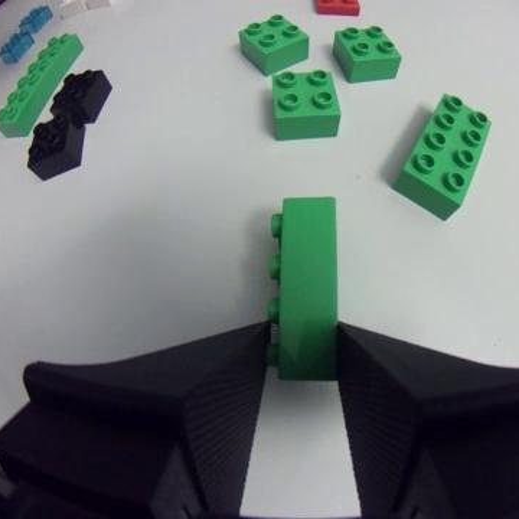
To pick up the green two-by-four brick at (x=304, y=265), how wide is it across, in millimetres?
Looks like 19 millimetres.
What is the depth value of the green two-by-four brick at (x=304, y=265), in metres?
Roughly 0.110 metres.
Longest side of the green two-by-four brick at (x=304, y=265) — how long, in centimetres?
Maybe 6.2 centimetres.
